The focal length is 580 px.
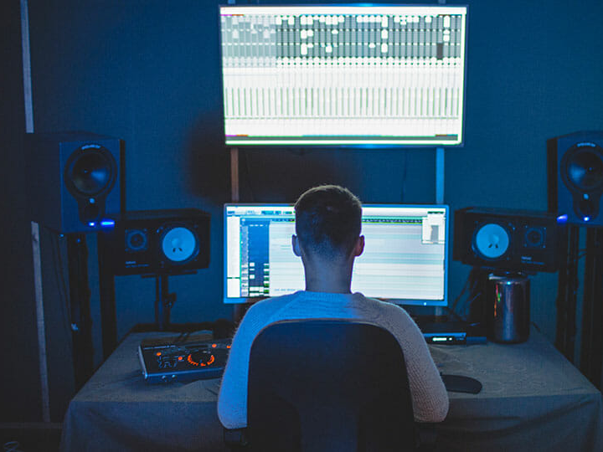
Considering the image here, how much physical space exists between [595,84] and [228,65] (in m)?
1.69

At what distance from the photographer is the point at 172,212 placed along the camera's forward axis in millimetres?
2454

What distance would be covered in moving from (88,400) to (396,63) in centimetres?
172

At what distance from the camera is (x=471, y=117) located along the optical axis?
2.65 meters

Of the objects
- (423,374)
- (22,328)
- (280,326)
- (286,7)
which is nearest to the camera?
(280,326)

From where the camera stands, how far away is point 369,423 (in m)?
1.23

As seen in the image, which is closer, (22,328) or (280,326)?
(280,326)

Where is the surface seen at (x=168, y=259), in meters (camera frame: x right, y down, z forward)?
(-0.53, 0.13, 2.35)

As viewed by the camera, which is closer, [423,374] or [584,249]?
[423,374]

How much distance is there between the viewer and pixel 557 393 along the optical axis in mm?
1792

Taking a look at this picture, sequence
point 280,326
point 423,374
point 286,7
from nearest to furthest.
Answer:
point 280,326, point 423,374, point 286,7

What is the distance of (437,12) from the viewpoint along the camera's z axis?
235cm

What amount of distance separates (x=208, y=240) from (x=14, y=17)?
4.57ft

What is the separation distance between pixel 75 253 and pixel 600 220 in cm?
208

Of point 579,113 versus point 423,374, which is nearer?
point 423,374

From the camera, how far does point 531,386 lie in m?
1.84

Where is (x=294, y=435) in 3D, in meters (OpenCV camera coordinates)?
(-0.01, 0.45, 1.24)

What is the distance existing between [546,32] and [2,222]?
269 cm

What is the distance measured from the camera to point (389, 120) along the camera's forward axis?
2438 millimetres

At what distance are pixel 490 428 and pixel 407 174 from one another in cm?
124

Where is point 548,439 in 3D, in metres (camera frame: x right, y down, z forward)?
(0.81, 0.69, 1.84)

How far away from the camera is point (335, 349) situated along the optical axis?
3.81 feet

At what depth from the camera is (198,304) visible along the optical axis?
2.80 m
